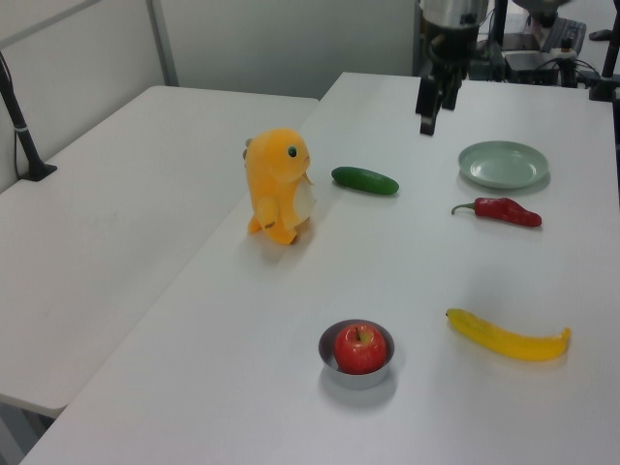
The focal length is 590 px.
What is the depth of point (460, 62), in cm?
85.1
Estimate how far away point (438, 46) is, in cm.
84.2
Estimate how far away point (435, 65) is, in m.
0.860
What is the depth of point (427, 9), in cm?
82.1
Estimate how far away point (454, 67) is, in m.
0.895
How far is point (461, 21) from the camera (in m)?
0.804
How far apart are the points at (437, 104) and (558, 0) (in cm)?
22.8
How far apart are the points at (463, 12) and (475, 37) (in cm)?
5.8
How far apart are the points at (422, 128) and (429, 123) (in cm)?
1.5
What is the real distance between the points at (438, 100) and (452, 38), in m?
0.094
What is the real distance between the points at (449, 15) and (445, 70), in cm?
8.3
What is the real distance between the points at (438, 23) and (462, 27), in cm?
3.7
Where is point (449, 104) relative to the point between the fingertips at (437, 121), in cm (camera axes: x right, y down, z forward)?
2.5, -3.2, 2.0
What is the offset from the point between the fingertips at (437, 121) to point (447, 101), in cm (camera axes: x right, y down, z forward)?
2.0, -3.7, 1.9
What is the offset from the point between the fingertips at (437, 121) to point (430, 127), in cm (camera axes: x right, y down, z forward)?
-2.1, 1.8, -4.9
